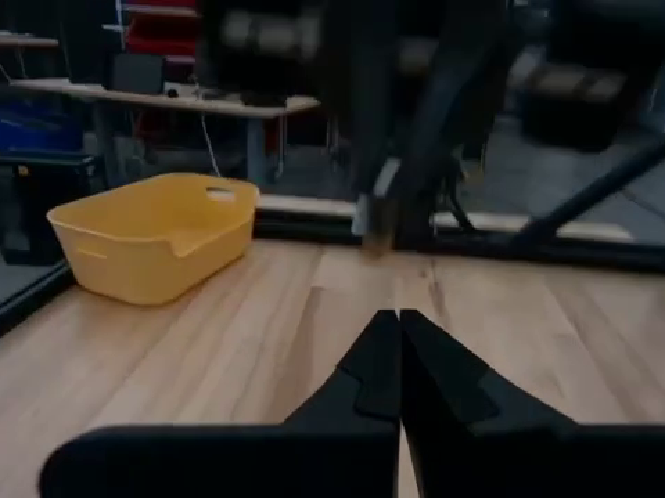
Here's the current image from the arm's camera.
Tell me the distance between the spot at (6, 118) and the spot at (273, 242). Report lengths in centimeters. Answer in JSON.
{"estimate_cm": 304.1}
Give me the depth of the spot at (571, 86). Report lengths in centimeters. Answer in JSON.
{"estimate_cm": 17.9}
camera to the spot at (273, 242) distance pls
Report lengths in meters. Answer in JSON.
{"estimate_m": 0.605}
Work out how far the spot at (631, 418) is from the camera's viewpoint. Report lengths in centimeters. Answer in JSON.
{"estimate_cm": 33.2}
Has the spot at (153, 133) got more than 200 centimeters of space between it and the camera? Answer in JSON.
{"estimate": true}
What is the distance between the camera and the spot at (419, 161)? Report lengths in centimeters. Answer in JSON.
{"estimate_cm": 14.4}
